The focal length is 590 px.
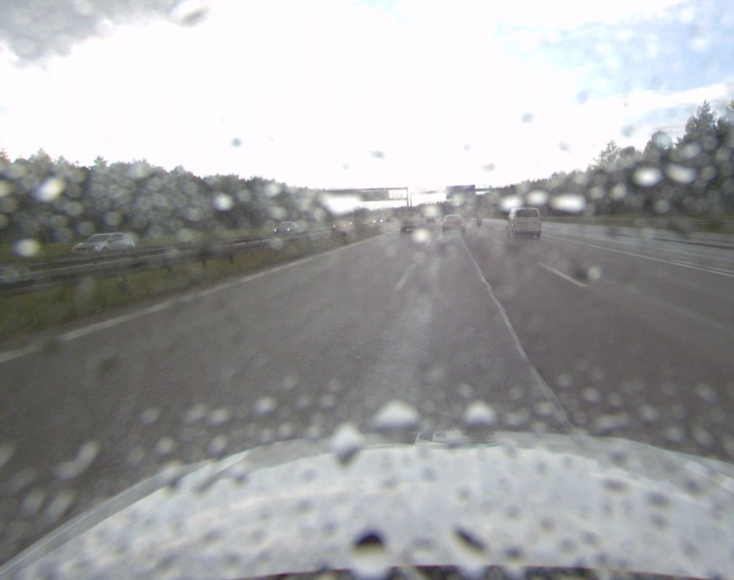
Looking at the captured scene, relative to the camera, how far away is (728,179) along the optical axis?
160 ft

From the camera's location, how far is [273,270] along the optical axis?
17.6 meters

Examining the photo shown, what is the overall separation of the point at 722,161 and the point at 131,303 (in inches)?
2284

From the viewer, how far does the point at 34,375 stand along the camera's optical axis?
658cm

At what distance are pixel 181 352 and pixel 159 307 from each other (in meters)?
4.02

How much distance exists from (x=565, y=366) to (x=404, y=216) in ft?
159

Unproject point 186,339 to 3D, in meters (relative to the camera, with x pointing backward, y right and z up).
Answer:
(-8.12, -2.27, -0.58)

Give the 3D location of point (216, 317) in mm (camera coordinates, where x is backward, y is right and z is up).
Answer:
(-9646, -2252, -374)

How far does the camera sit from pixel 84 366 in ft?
22.3

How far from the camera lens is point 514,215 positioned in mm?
33887

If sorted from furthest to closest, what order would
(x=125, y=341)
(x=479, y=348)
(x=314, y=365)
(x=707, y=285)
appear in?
(x=707, y=285)
(x=125, y=341)
(x=479, y=348)
(x=314, y=365)

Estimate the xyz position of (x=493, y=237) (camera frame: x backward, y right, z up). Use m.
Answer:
(-33.37, 7.47, 3.00)

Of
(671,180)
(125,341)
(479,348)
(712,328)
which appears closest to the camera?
(479,348)

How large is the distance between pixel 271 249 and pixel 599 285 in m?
13.2

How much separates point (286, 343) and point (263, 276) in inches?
356

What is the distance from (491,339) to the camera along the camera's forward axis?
284 inches

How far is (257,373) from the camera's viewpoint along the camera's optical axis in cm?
616

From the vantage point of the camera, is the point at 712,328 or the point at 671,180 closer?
the point at 712,328

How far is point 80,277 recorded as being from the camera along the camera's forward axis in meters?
11.1

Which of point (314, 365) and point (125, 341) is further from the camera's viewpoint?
point (125, 341)

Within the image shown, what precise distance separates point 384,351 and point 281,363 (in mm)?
1176

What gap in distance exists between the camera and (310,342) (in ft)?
24.0

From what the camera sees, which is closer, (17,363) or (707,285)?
(17,363)
